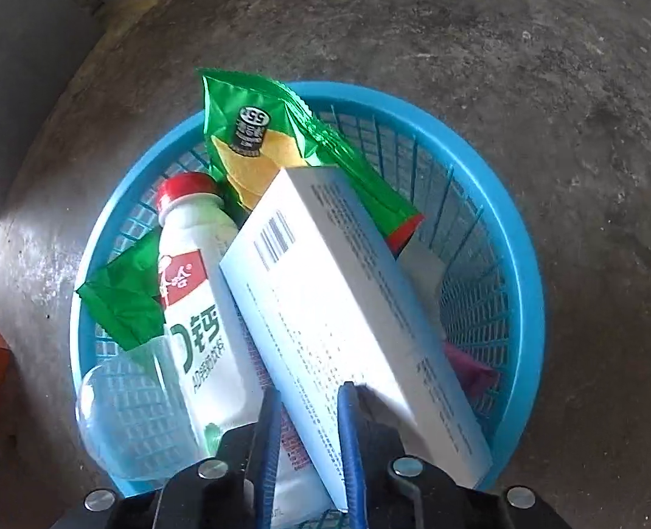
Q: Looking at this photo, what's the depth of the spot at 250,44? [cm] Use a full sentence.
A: Seen from the camera, the spot at 250,44 lies at a depth of 50.4 centimeters.
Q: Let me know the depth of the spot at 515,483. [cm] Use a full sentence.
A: The spot at 515,483 lies at roughly 28.2 centimeters from the camera.
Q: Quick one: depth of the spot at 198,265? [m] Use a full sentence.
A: The spot at 198,265 sits 0.174 meters from the camera.
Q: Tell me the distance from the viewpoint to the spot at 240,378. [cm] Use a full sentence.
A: The spot at 240,378 lies at roughly 15.4 centimeters from the camera.
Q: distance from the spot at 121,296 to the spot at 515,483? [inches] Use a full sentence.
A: The distance of the spot at 121,296 from the spot at 515,483 is about 14.6 inches.
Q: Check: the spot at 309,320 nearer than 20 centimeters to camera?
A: yep
